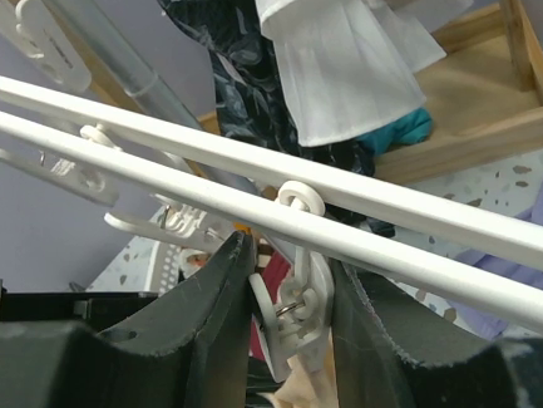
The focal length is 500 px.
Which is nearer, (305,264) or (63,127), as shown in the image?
(305,264)

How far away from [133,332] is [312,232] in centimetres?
4.5

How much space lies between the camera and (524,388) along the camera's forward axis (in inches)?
1.21

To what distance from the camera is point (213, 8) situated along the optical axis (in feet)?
1.174

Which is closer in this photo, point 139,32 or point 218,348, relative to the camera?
point 218,348

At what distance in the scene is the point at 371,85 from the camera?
0.334 meters

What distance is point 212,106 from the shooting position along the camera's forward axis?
0.908 metres

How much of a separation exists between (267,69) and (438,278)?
0.357 m

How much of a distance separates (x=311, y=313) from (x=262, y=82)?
353 mm

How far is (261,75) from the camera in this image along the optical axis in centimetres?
43.5

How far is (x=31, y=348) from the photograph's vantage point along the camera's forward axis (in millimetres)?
34

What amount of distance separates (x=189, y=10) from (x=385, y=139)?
1.159ft

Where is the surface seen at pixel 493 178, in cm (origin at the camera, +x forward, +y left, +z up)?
(57.4, -26.5, 3.0)

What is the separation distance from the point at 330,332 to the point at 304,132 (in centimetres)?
25.4

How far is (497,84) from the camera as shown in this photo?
645 millimetres

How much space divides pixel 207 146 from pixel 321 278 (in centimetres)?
4.5

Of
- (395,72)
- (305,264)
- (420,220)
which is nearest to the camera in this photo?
(420,220)

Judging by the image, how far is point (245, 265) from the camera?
0.119 metres

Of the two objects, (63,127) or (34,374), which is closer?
(34,374)

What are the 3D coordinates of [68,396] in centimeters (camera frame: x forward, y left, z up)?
(3.8, 1.5, -1.4)

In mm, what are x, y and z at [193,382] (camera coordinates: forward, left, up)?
(63, 10, -22)

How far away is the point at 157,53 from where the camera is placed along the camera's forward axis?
2.669 feet

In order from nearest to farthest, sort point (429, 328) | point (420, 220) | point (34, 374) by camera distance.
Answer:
point (34, 374) → point (429, 328) → point (420, 220)
